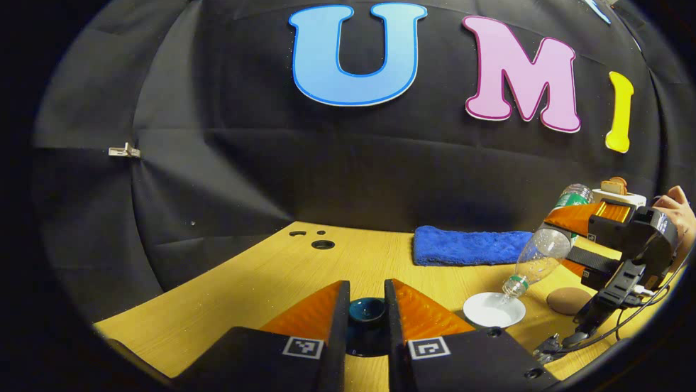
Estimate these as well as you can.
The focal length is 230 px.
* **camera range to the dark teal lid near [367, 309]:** 12.3 cm.
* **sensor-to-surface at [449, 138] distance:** 43.5 cm.
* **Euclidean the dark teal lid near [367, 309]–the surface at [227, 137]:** 59.1 cm.
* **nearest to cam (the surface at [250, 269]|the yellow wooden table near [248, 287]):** The yellow wooden table near [248, 287].
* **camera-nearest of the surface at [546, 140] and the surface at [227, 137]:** The surface at [546, 140].
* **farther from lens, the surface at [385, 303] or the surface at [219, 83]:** The surface at [219, 83].
